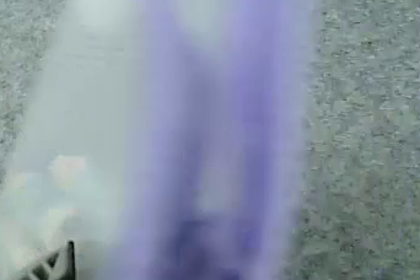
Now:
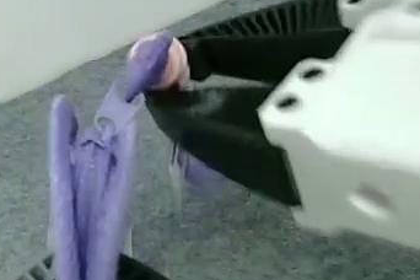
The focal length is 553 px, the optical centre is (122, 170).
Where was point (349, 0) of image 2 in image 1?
moved
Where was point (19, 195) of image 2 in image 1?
out of view
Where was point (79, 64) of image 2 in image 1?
out of view
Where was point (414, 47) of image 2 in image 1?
out of view
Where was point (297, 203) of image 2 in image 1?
moved
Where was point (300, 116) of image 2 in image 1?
out of view
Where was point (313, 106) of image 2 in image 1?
out of view
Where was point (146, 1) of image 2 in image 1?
out of view
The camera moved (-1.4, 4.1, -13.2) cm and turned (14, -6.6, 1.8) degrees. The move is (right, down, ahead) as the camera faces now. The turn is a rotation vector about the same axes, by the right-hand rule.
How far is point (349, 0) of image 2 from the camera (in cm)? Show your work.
In image 1: it moved, so can't triangulate
Depth ≈ 16.1 cm
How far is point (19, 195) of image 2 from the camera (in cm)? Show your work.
In image 1: out of view, so can't triangulate
Depth ≈ 46.4 cm
